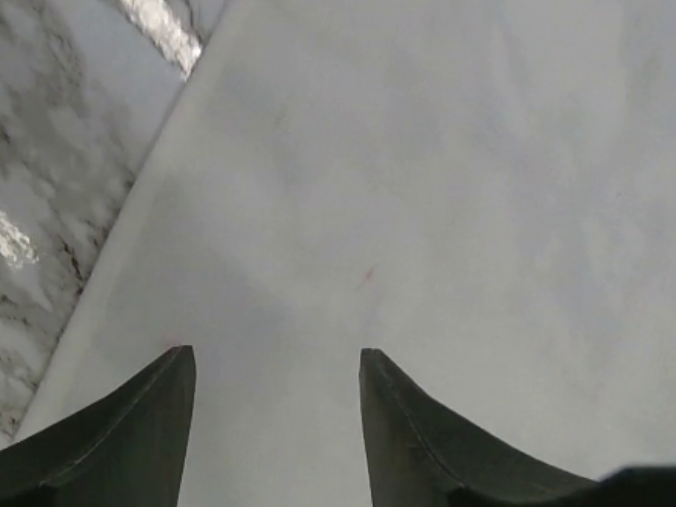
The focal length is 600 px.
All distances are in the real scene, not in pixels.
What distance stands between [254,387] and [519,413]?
13.9cm

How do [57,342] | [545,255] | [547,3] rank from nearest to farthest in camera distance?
[57,342], [547,3], [545,255]

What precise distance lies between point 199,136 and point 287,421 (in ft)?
0.414

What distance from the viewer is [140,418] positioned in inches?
3.84

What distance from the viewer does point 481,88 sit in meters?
0.252

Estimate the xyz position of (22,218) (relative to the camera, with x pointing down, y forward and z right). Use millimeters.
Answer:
(-13, 204, -110)

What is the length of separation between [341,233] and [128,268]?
0.277 feet

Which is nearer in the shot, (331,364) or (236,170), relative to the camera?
(236,170)

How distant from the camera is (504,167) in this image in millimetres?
265

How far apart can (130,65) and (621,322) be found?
25.8cm

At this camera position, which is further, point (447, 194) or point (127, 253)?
point (447, 194)

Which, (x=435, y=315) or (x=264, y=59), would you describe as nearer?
(x=264, y=59)

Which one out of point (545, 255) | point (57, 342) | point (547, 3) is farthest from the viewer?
point (545, 255)

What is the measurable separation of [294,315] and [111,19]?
128 millimetres

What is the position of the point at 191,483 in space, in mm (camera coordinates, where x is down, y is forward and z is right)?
(99, 252, -63)

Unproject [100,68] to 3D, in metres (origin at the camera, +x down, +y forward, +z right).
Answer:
(-0.062, 0.202, -0.080)

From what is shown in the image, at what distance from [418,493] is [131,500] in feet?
0.150

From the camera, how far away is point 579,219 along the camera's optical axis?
0.936 feet

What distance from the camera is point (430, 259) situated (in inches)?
10.39

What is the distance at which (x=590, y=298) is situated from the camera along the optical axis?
0.300m

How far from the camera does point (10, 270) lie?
0.207 metres

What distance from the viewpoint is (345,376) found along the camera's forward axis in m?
0.264

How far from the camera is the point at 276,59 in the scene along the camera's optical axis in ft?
0.727
